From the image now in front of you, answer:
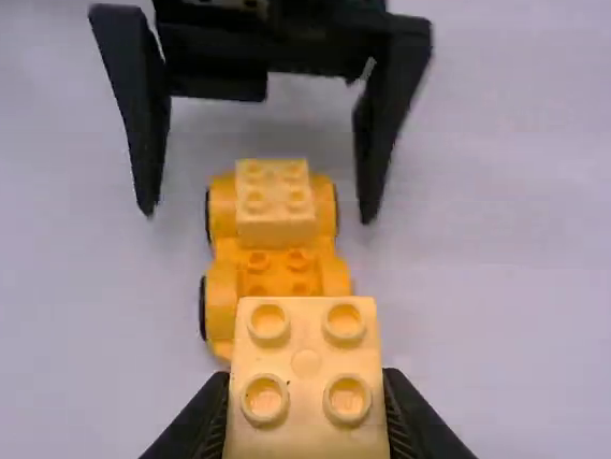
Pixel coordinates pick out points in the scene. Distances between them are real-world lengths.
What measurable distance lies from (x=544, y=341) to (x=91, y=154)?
251mm

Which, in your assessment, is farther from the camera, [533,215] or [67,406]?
[533,215]

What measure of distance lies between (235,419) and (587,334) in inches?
7.16

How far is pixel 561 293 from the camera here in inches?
8.02

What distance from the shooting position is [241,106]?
27.2 centimetres

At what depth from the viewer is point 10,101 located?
0.26 m

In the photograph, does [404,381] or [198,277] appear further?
[198,277]

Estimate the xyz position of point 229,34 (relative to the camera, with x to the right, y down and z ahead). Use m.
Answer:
(-0.035, -0.090, 0.196)

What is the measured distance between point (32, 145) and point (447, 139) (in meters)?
0.25

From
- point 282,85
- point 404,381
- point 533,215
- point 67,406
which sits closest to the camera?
point 404,381

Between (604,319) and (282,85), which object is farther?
(282,85)

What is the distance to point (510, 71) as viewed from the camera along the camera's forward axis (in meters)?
0.33

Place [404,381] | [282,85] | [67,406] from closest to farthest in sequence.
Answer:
[404,381]
[67,406]
[282,85]

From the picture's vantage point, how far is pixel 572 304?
0.657 feet

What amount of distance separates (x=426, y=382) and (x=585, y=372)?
73 mm

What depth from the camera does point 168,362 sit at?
16.8 cm

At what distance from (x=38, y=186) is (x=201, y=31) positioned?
0.12 metres

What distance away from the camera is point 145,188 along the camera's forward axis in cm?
16.9

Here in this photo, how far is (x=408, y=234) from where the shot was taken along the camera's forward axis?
219mm

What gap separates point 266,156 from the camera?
0.25m

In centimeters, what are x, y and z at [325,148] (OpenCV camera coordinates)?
(1.2, -4.8, 25.5)

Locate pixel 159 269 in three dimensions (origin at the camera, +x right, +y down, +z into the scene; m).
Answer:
(-0.067, 0.018, 0.194)

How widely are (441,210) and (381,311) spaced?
0.246ft
